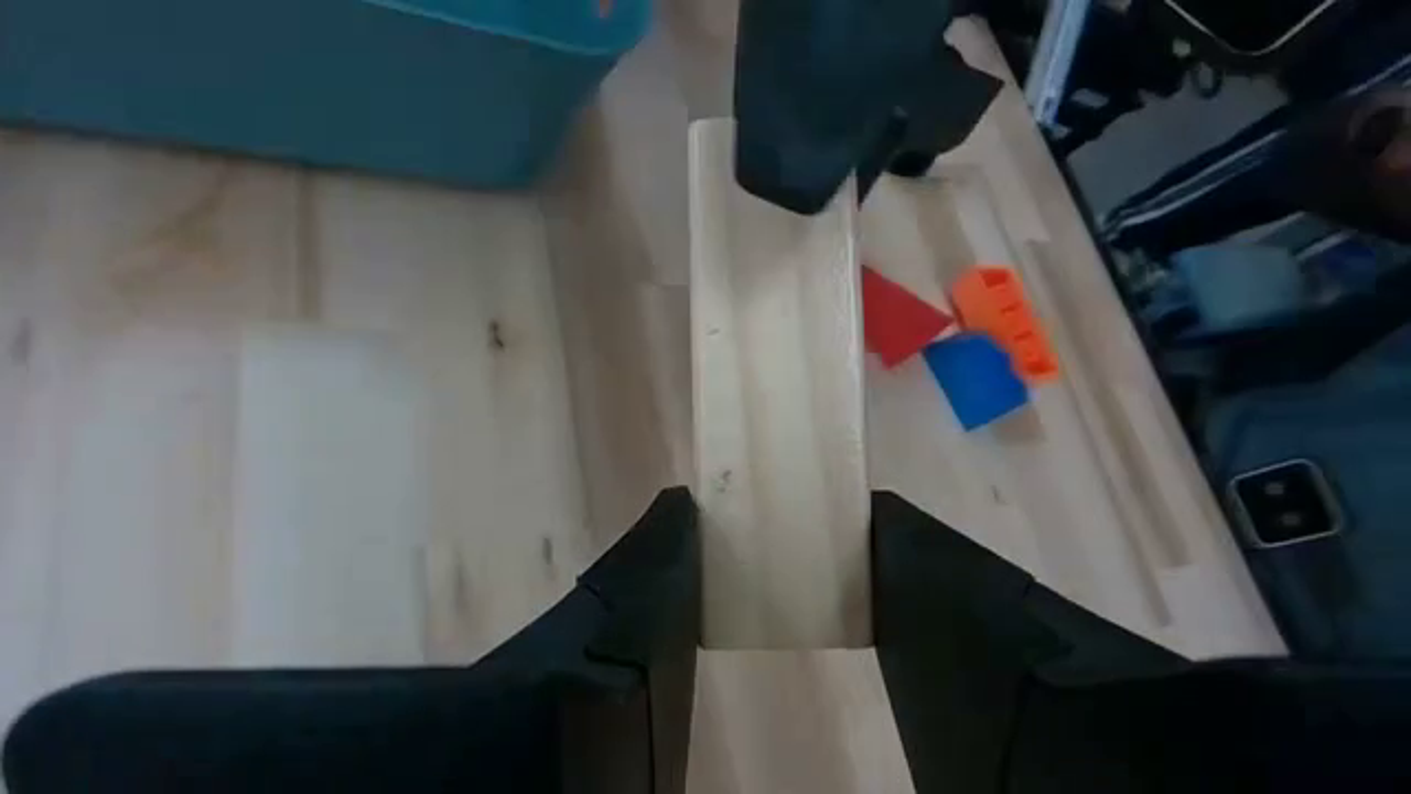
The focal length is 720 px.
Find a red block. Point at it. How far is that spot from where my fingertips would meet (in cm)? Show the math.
Where the fingertips would meet: pixel (779, 529), depth: about 11.0 cm
Red block: pixel (905, 323), depth: about 32.8 cm
Ahead = object depth - fingertip depth = 32.8 - 11.0 = 21.8 cm
Right of the fingertips: about 7.8 cm
Down from the fingertips: about -5.6 cm
Total distance = sqrt(ahead^2 + right^2 + down^2) = sqrt(21.8^2 + 7.8^2 + (-5.6)^2) = 23.8 cm
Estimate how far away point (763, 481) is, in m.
0.095
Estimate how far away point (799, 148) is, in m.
0.088
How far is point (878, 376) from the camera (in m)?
0.328
